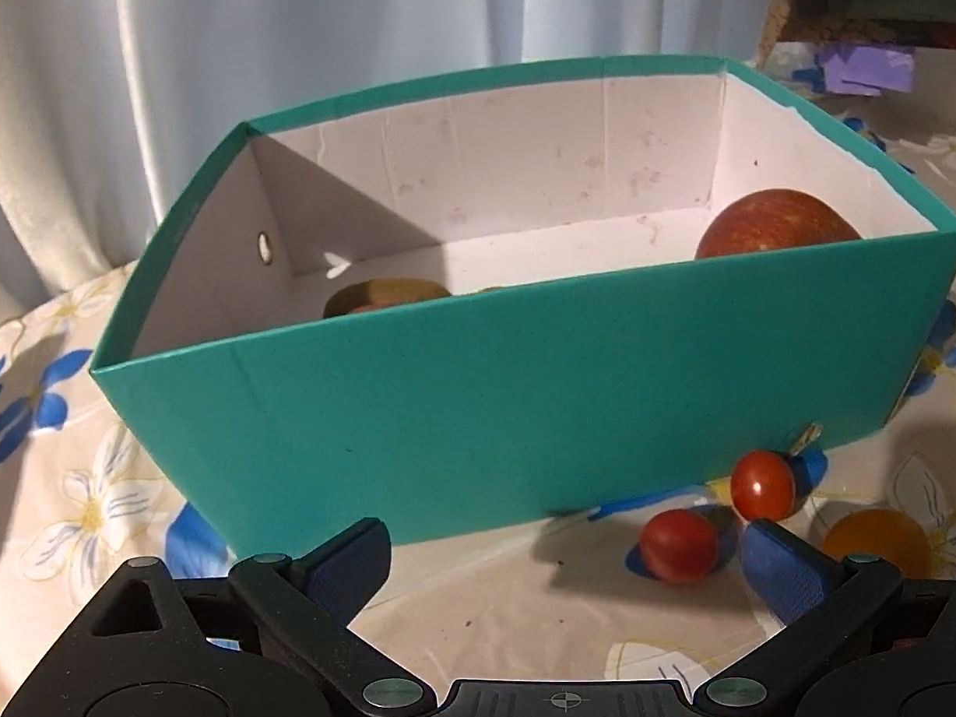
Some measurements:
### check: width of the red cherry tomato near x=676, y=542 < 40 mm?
yes

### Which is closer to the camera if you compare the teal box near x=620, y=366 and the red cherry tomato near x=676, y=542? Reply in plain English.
In the comparison between the teal box near x=620, y=366 and the red cherry tomato near x=676, y=542, the closer to the camera is the teal box.

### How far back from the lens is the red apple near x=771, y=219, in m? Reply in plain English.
Measured from the camera, the red apple near x=771, y=219 is 0.180 m away.

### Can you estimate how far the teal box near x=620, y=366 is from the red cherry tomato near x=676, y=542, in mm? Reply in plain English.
The estimated distance from the teal box near x=620, y=366 to the red cherry tomato near x=676, y=542 is 66 mm.

